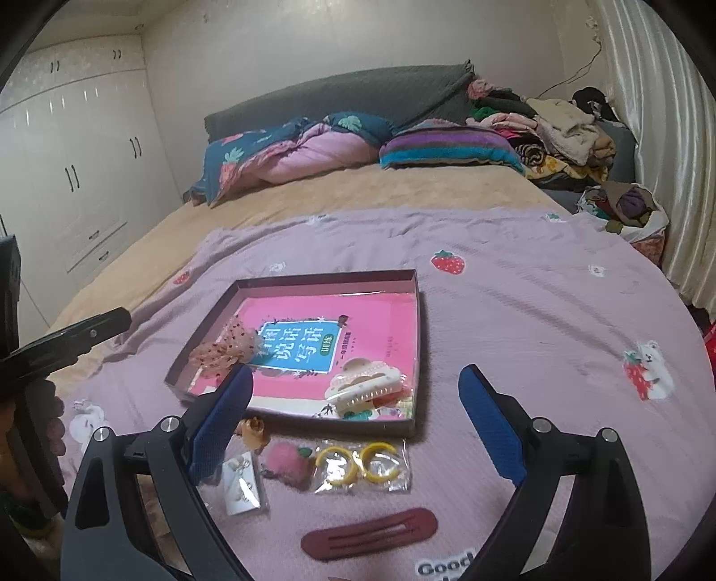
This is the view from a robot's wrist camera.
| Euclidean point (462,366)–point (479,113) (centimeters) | 175.7 |
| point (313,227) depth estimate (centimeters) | 63.1 |
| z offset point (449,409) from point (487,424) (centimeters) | 15.4 |
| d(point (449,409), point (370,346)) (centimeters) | 12.3 |
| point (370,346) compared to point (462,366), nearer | point (462,366) |
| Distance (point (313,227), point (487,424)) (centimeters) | 60.3 |
